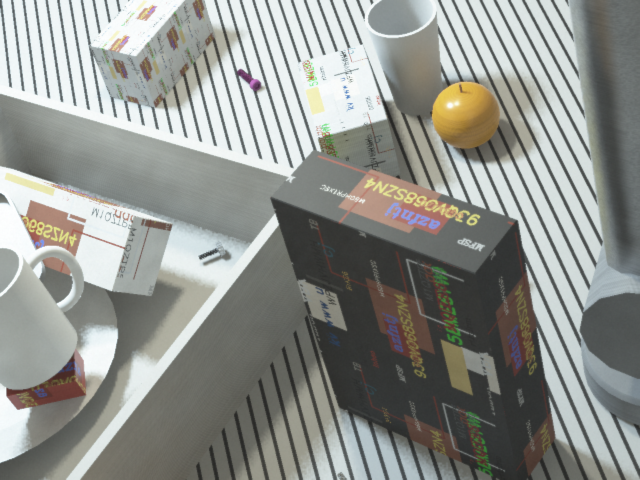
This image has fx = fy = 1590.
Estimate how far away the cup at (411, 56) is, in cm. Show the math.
True span ≈ 6.0 cm
Edge pixels: (379, 59), (439, 54)
Span in the image = √((439 - 379)² + (59 - 54)²) = 60 px
Distance = focal length × true span / span in the image = 1590 × 6.0 / 60 = 159.0 cm
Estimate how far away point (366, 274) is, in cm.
120.1
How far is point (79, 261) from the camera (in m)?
1.466
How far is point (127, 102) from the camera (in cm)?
174.9
